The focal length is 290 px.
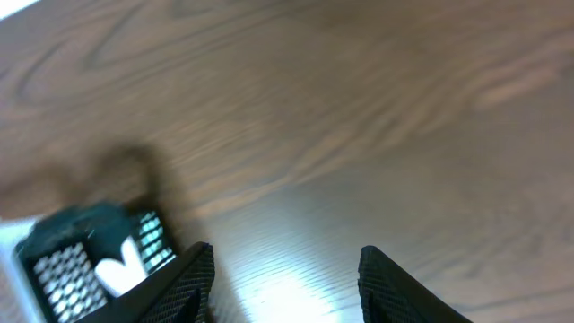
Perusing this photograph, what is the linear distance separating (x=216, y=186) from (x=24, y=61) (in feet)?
1.014

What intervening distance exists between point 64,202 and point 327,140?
14.01 inches

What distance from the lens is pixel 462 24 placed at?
33.2 cm

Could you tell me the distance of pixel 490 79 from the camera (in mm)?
331

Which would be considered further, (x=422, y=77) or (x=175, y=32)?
(x=175, y=32)

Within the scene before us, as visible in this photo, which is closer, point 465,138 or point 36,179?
point 465,138

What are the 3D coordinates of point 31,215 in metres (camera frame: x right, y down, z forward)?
(-0.340, 0.075, 0.388)

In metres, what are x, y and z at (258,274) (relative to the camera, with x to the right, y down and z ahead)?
(-0.032, 0.142, 0.361)

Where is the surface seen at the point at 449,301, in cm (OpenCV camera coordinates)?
(19.5, 16.8, 34.1)

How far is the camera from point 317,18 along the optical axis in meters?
0.348

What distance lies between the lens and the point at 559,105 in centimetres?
32.4

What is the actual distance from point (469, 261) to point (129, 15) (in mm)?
515

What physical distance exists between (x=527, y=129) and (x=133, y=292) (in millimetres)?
413

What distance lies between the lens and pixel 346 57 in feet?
1.134

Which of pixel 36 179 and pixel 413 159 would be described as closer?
pixel 413 159

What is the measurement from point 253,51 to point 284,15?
0.057 m

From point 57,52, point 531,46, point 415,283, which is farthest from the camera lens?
point 57,52

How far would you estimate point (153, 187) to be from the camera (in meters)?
0.371

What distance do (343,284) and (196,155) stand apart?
24.1 centimetres

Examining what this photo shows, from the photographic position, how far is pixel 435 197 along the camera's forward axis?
13.36 inches

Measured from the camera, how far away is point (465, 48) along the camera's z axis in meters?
0.333

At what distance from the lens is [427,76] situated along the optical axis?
337 mm

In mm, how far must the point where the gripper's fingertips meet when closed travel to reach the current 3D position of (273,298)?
299

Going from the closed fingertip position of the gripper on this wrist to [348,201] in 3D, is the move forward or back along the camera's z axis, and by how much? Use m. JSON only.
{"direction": "forward", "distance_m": 0.254}

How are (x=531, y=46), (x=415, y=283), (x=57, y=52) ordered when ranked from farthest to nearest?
(x=57, y=52) → (x=531, y=46) → (x=415, y=283)

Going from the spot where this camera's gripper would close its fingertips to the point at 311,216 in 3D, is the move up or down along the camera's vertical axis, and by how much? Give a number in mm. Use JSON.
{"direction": "down", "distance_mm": 34}

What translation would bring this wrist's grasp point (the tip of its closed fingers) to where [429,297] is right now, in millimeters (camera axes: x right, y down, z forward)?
(32, -5, -31)
